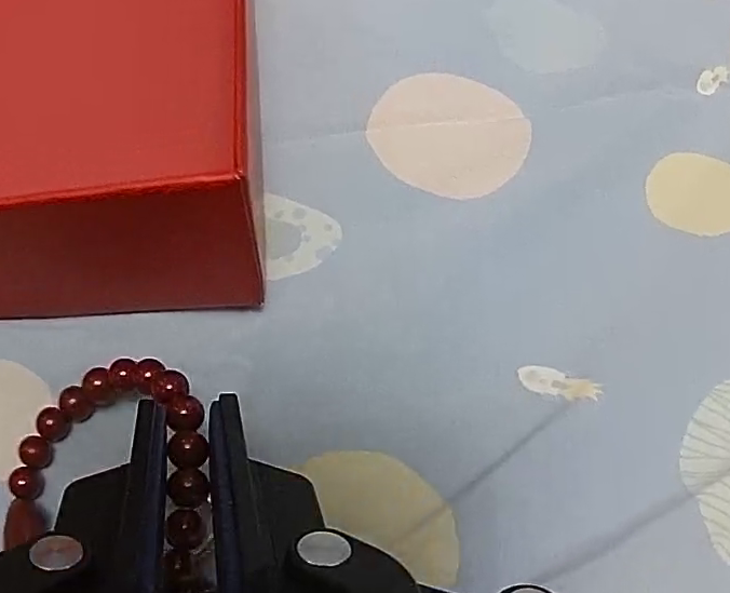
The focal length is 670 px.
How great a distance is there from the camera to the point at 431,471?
14.4 centimetres

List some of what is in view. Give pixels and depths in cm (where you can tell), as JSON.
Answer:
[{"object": "dark red bead bracelet", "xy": [127, 398]}, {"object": "spotted blue cloth", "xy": [560, 182], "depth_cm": 18.2}]

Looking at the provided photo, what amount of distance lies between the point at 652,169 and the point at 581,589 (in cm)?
11.8

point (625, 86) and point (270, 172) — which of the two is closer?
point (270, 172)

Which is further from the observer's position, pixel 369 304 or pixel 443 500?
pixel 369 304

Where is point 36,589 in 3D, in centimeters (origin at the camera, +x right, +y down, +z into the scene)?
(-3.4, 3.3, 6.2)

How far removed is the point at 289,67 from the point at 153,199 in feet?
0.331

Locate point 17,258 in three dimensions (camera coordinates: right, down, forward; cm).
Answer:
(-7.2, -0.8, 12.7)

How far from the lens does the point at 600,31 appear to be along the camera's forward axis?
0.214 metres

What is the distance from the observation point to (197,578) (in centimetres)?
12.7

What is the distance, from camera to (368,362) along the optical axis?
155 millimetres

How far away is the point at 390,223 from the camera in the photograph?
0.173 metres

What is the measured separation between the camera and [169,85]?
19.3 centimetres

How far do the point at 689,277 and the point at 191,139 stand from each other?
0.146 m

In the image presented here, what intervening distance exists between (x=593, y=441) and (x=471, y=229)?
6.2 cm

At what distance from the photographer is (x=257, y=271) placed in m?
0.143

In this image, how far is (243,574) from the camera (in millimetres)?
74

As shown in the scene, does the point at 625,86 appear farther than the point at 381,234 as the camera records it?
Yes
